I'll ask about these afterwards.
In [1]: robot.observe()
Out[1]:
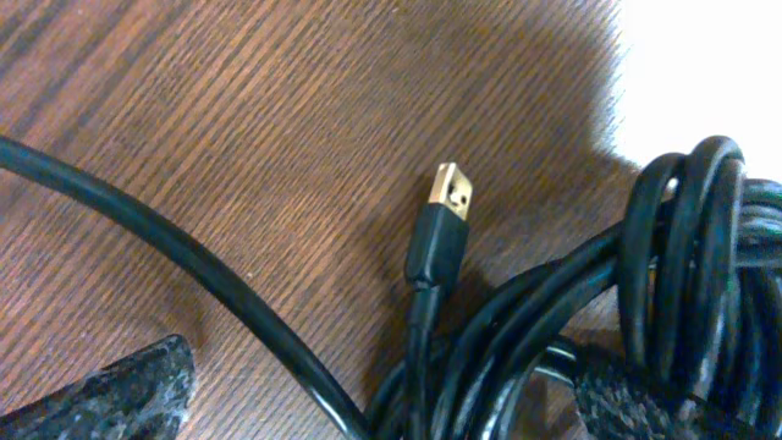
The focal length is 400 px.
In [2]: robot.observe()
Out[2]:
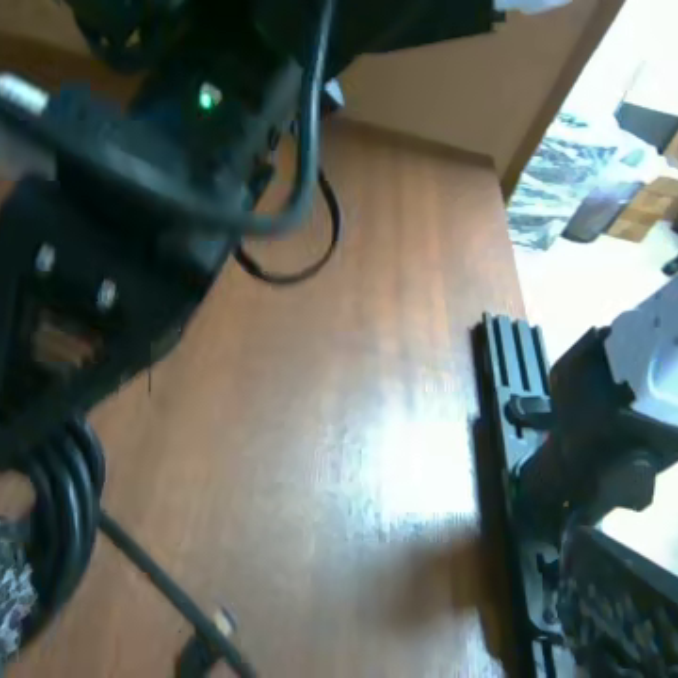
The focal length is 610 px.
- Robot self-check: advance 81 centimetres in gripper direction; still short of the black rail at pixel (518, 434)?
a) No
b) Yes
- a
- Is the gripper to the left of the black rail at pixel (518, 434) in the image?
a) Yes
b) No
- a
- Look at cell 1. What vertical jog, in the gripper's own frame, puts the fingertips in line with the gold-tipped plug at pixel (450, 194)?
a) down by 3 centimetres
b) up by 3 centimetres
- b
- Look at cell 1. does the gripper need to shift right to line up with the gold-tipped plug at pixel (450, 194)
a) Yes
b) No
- a
